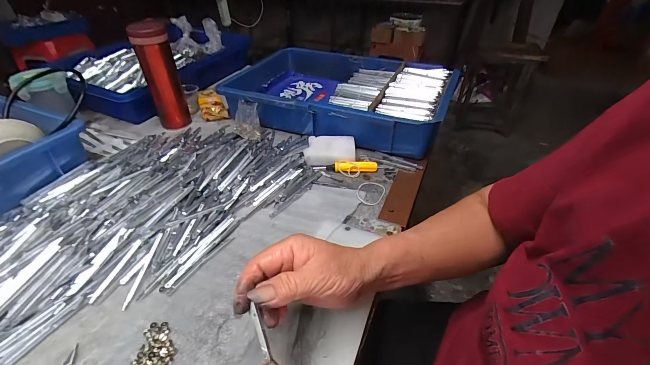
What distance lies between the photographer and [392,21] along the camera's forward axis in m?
1.46

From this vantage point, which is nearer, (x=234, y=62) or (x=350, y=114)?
(x=350, y=114)

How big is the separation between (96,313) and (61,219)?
0.14 m

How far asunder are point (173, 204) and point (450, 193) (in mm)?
1383

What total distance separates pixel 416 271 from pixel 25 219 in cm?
47.8

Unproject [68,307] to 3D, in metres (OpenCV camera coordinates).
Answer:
(-0.263, 0.129, 0.315)

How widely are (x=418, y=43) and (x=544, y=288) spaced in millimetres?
1565

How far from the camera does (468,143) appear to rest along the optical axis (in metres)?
1.55

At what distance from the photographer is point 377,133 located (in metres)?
0.51

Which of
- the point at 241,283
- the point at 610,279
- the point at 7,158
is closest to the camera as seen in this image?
the point at 610,279

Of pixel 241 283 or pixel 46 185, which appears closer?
pixel 241 283

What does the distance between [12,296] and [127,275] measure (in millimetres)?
96

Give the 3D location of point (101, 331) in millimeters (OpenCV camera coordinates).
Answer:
(-220, 148, 303)

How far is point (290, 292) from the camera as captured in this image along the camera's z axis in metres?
0.23

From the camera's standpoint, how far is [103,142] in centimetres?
56.6

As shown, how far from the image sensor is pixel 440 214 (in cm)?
34.5

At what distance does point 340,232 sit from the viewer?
1.284 ft

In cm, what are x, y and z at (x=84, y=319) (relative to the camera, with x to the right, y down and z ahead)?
(-24.4, 13.9, 31.2)

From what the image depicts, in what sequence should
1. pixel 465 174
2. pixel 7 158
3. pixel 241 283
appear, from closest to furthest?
pixel 241 283 < pixel 7 158 < pixel 465 174

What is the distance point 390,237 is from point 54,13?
2072mm

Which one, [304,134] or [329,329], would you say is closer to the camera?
[329,329]

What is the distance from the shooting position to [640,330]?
0.16m

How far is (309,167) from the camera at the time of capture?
492 mm
